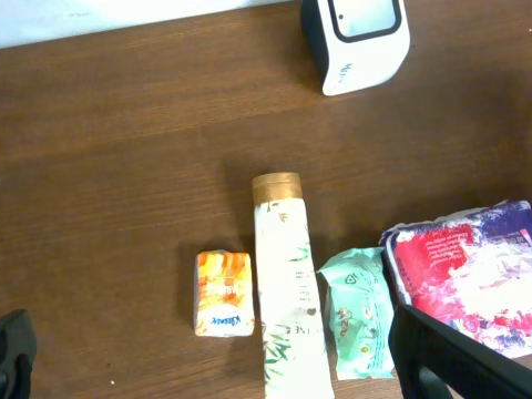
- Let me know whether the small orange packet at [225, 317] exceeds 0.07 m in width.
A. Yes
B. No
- B.
